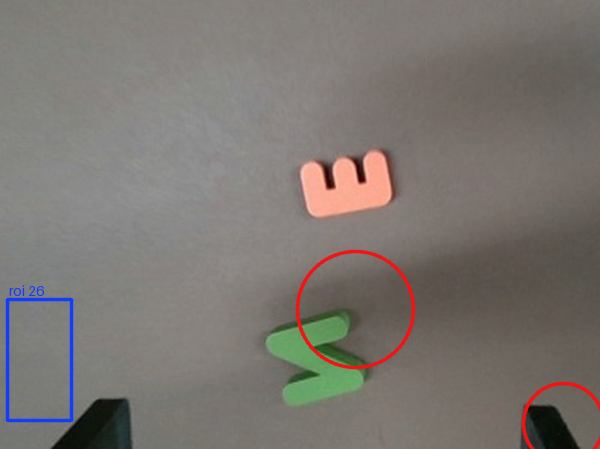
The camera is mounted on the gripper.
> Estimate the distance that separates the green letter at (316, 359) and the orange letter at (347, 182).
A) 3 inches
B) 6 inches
A
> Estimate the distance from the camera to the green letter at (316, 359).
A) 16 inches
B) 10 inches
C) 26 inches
B
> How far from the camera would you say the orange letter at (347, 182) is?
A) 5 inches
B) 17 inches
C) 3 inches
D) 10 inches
D
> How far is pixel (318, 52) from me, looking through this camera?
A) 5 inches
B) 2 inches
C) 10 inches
C
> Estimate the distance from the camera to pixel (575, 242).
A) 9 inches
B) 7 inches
A
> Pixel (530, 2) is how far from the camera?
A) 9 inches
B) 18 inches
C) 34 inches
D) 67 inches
A
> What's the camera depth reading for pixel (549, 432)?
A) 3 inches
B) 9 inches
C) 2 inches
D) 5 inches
D
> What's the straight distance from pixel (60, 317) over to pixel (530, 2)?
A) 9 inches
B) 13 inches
A
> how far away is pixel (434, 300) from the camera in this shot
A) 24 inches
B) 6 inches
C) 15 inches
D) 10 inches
D
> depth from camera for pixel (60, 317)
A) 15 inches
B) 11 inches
B
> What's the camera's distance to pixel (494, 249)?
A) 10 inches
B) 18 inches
A
